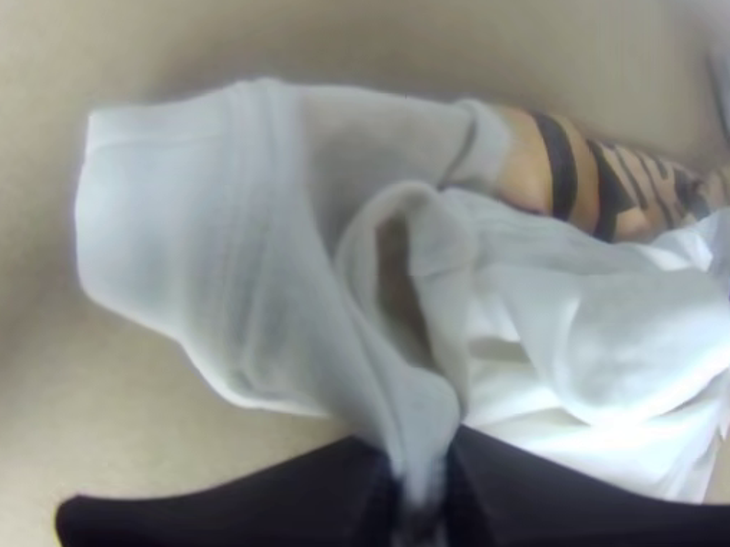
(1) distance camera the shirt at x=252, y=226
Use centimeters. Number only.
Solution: 10.6
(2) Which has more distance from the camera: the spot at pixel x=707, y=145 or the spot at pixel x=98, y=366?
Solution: spot at pixel x=707, y=145
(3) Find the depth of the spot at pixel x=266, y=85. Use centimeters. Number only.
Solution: 11.6
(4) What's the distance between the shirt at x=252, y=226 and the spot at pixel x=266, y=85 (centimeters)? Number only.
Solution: 3.8
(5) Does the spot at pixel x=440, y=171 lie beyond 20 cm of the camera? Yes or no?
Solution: no
